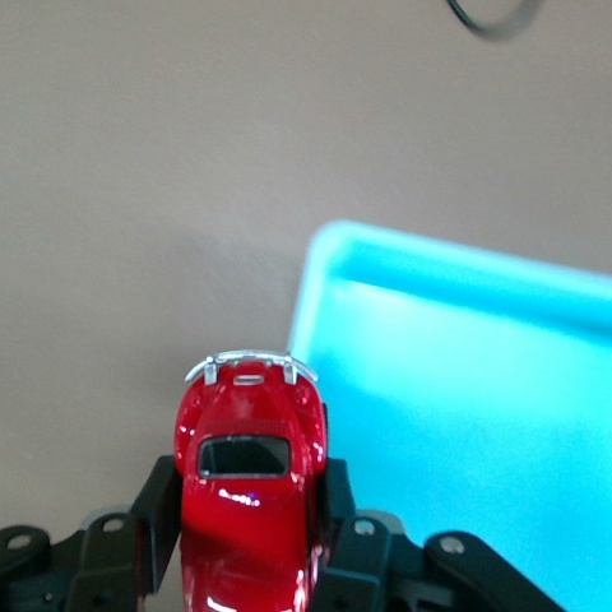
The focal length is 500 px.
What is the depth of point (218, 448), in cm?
13.0
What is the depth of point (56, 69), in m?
0.319
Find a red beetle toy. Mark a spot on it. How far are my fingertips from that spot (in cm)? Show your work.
Where the fingertips would meet: pixel (255, 487), depth ≈ 16.4 cm
Red beetle toy: pixel (250, 492), depth ≈ 12.5 cm
Ahead = object depth - fingertip depth = 12.5 - 16.4 = -3.9 cm
Right of the fingertips ≈ 0.1 cm
Down from the fingertips ≈ -1.3 cm
Total distance = √(ahead² + right² + down²) = √((-3.9)² + 0.1² + (-1.3)²) = 4.1 cm
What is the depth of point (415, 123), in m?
0.302
